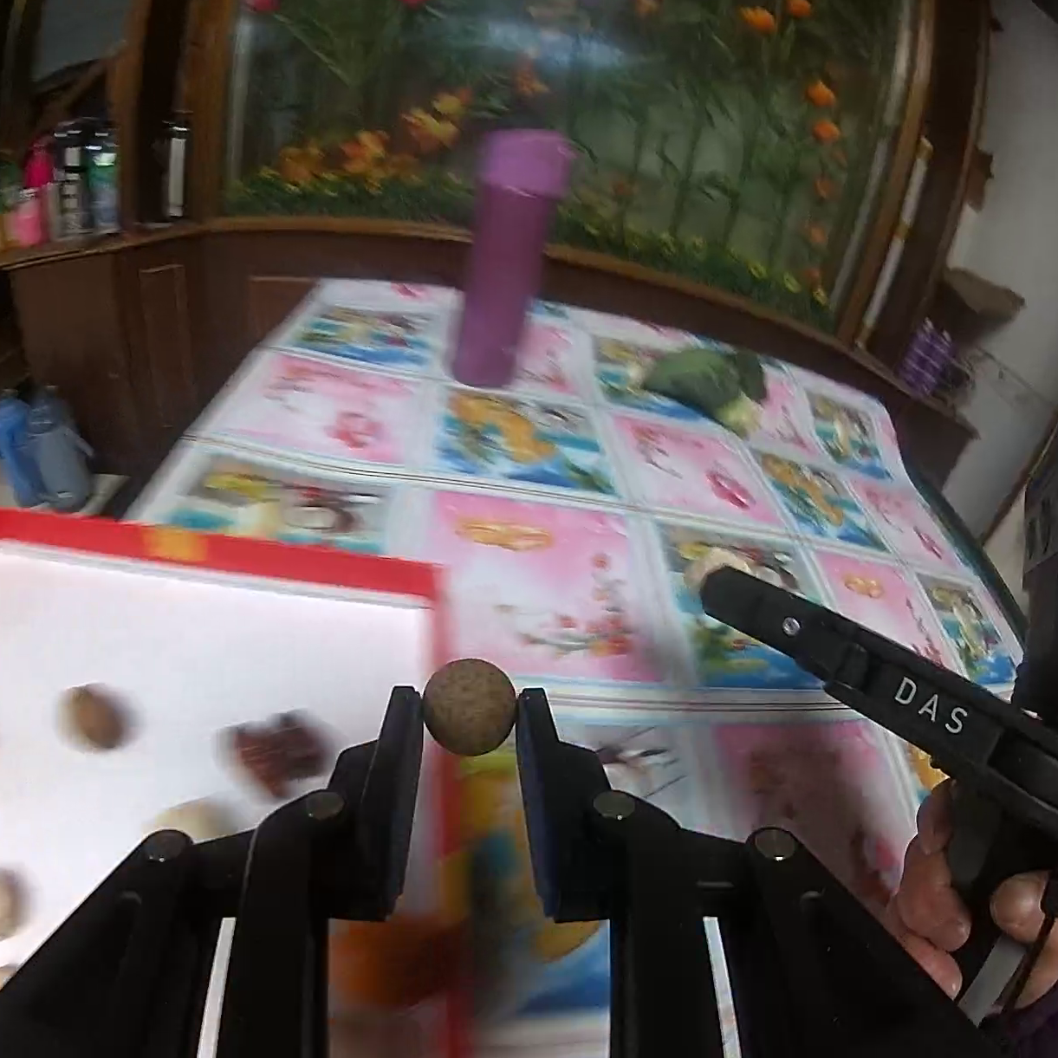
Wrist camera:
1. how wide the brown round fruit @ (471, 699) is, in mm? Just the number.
21
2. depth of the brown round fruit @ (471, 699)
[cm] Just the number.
11.6
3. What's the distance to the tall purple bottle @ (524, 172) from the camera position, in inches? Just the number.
12.0
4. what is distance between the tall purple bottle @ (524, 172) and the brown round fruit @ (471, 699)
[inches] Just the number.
14.4
